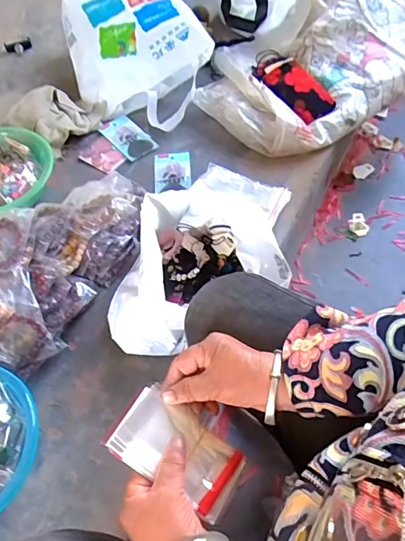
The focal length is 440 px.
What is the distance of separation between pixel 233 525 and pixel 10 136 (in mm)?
863

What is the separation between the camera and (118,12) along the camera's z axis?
1.08 meters

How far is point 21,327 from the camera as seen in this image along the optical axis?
2.236ft

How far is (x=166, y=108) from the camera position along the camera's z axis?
1055 millimetres

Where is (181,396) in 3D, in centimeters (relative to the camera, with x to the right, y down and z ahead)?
(-2.0, 11.8, 41.1)

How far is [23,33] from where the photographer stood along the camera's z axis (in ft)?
4.35

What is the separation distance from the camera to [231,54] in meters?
1.07

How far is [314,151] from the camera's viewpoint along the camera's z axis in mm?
935

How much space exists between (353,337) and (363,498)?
0.615 feet

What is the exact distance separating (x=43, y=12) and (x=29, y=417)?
1.31 meters

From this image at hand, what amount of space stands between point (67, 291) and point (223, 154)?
0.47 meters

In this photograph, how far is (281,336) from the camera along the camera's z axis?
0.45 metres

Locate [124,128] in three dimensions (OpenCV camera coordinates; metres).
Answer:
(-0.180, -0.329, 1.033)

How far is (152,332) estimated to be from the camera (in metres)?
0.66

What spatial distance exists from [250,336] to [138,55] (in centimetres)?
85.4

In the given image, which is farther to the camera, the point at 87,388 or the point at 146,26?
the point at 146,26

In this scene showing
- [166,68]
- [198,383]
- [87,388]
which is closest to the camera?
[198,383]

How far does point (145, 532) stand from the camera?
0.34m

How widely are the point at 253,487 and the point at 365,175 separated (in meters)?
0.83

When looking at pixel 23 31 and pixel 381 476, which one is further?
pixel 23 31

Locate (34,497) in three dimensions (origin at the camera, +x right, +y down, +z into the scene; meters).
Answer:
(-0.234, 0.317, 0.606)

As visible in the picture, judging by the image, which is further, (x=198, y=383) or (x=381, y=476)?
(x=198, y=383)

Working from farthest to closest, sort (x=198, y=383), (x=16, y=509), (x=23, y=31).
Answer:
(x=23, y=31), (x=16, y=509), (x=198, y=383)
